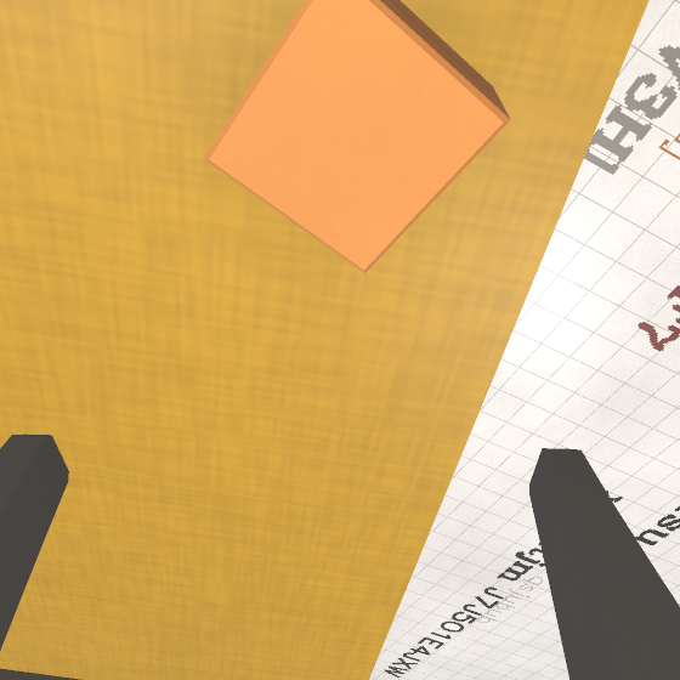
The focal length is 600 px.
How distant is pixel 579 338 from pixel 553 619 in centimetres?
15.9

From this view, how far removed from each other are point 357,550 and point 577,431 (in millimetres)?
102

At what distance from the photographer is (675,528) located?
22.4 cm

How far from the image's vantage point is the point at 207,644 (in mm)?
301

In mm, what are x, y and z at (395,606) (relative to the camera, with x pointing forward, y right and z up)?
(268, 25, -120)

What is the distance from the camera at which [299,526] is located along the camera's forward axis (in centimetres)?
23.6

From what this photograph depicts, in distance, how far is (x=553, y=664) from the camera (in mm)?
292

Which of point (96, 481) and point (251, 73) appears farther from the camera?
point (96, 481)

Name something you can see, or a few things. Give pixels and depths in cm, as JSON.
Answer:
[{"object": "block", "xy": [357, 124], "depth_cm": 11.5}]

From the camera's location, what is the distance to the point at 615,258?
0.519 feet

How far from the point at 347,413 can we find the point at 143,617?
173 millimetres

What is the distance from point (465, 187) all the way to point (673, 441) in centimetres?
11.7

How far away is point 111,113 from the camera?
0.143m

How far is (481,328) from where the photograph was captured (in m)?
0.173

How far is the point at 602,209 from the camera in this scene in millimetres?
150

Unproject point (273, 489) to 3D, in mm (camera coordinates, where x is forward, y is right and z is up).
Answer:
(224, -25, -56)

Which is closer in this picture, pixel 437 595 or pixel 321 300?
pixel 321 300

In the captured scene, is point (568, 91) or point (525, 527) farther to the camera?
point (525, 527)
